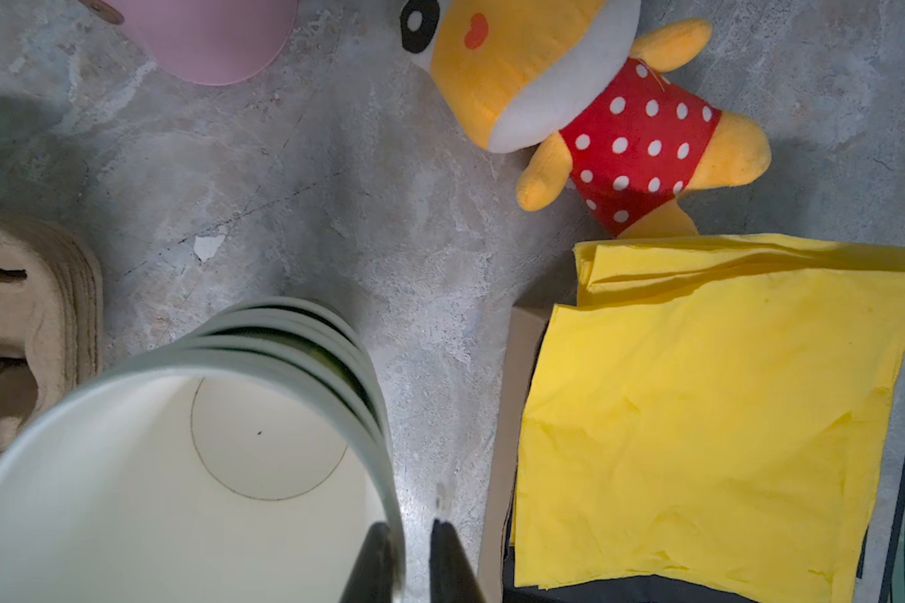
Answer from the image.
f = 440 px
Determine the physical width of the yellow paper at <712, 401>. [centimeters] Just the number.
21

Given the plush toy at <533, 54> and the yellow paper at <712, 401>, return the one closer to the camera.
plush toy

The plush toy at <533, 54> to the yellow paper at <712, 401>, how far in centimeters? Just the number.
22

